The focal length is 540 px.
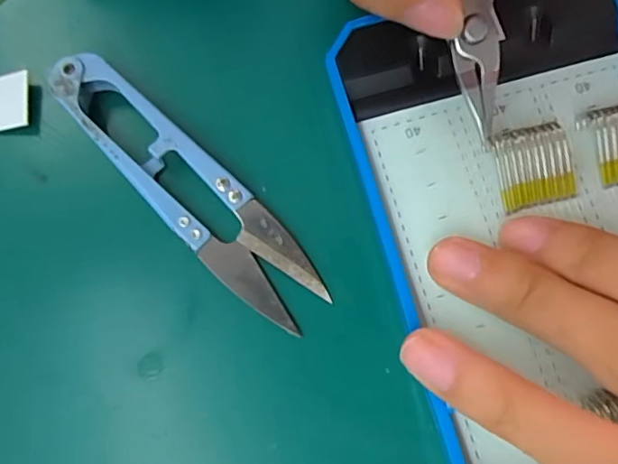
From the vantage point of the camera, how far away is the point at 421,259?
144 millimetres

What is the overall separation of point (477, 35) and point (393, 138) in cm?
3.4

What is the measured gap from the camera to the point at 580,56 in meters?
0.156

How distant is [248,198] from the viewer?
151 millimetres

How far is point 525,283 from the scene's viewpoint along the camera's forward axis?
0.128 meters

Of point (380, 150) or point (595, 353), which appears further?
point (380, 150)

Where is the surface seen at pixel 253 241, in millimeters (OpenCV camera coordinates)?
(-15, 3, 149)

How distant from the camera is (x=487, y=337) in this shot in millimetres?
138

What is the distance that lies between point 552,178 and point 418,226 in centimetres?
3.8

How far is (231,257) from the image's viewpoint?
148 millimetres

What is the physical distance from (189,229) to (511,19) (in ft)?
0.361

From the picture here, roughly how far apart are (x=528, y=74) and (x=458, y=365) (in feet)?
0.294

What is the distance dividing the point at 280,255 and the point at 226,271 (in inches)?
0.59

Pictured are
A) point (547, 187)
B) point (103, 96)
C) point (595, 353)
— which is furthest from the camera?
point (103, 96)

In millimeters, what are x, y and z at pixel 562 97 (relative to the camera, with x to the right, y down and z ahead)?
(73, -39, 154)

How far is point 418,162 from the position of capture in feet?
0.496

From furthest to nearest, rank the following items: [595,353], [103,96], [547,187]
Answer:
[103,96]
[547,187]
[595,353]

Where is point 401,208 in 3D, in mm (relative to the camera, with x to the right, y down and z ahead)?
(25, -7, 148)

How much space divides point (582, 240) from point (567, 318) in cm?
2.0

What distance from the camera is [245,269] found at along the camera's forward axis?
0.147 metres

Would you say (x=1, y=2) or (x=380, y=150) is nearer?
(x=380, y=150)

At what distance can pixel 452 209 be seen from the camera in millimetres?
147

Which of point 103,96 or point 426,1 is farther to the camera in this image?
point 103,96
